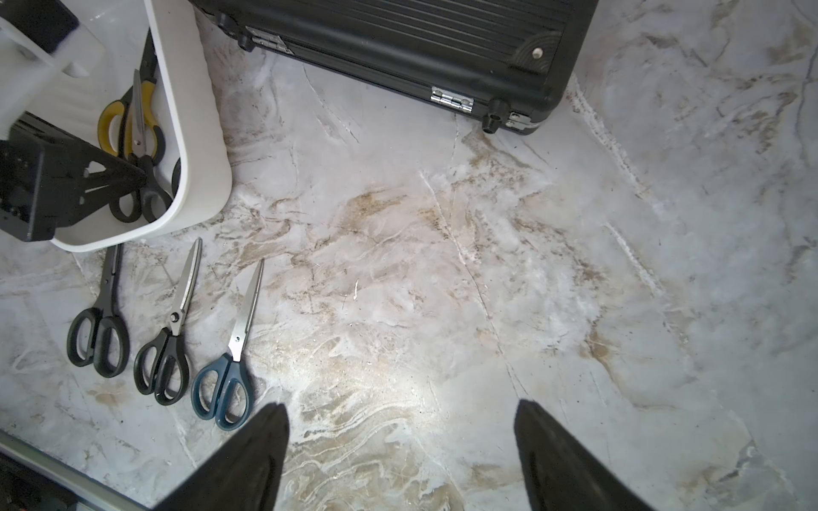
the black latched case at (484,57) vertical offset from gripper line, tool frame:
up by 11 centimetres
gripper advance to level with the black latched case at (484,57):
16 centimetres
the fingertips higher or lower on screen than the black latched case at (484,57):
lower
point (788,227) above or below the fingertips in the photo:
above
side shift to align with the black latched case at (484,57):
right by 5 centimetres
